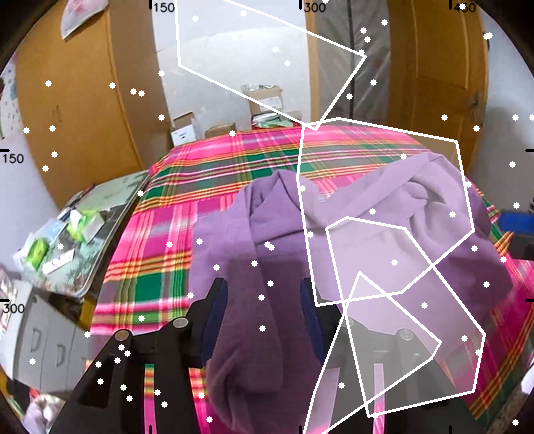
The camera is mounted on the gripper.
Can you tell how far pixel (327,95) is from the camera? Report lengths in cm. roughly 137.6 cm
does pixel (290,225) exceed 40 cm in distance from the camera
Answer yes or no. no
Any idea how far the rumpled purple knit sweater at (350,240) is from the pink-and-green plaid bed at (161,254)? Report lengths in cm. roughly 23.4 cm
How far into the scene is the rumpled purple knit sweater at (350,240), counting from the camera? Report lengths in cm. roughly 22.1 cm
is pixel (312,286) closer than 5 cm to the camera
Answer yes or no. no
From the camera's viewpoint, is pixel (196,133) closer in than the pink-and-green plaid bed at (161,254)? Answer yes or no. no
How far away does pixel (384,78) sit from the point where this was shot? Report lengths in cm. roughly 122.7 cm
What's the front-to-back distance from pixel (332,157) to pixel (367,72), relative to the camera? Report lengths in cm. roughly 81.1 cm
